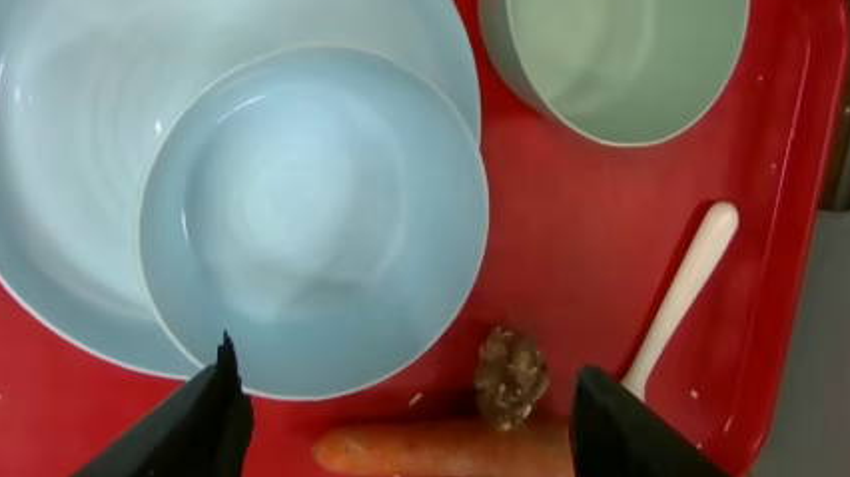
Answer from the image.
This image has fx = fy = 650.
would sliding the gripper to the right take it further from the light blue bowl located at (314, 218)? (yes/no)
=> Yes.
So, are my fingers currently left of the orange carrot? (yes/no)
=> Yes.
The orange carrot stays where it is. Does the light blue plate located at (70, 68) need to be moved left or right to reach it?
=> right
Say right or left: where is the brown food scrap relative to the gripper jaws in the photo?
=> right
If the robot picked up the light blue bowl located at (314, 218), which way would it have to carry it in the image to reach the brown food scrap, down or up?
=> down
